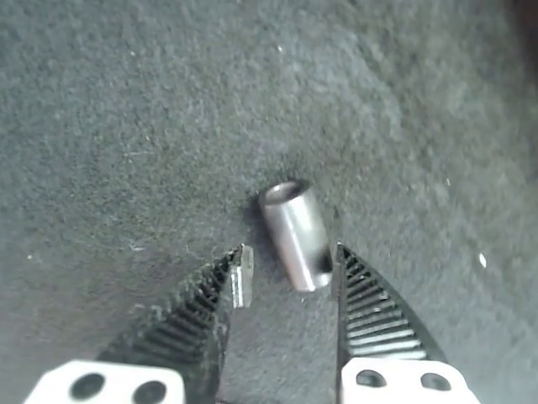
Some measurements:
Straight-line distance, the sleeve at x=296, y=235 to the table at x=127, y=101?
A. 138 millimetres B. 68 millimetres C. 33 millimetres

B

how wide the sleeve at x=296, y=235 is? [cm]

1.8 centimetres.

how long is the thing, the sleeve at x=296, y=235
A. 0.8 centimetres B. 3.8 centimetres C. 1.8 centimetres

B

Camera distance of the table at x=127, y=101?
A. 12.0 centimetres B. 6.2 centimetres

A

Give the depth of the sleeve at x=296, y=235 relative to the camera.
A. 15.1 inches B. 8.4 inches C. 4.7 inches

C

